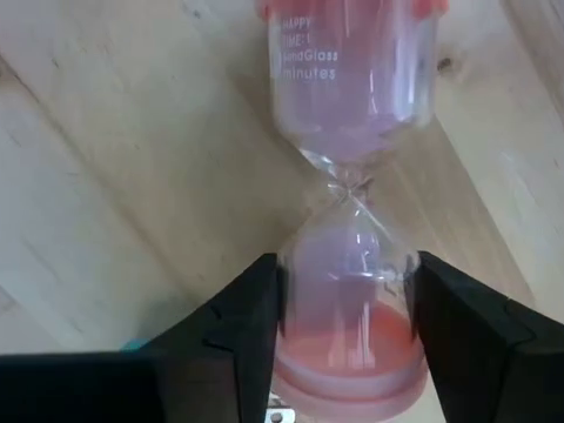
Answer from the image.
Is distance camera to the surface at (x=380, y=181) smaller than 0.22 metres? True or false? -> True
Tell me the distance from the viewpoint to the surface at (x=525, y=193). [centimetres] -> 11.7 centimetres
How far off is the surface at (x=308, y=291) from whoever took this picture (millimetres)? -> 90 millimetres
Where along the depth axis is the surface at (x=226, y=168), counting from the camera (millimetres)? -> 114 millimetres
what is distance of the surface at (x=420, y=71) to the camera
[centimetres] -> 8.6 centimetres
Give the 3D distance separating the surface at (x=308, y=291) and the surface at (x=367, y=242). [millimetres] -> 18 millimetres
